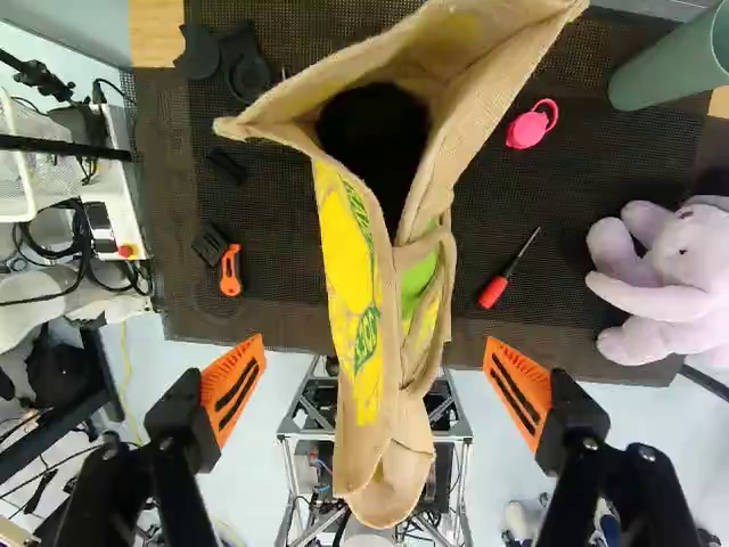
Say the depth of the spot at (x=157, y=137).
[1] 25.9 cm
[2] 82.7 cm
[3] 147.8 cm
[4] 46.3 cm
4

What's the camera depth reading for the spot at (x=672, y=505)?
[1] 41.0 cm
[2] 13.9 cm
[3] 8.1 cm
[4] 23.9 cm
3

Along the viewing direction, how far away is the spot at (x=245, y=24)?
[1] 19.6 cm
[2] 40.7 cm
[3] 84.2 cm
2

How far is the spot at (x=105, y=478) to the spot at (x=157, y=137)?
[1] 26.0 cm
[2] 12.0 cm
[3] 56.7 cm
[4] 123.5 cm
3

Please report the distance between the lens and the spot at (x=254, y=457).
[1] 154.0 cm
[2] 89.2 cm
1

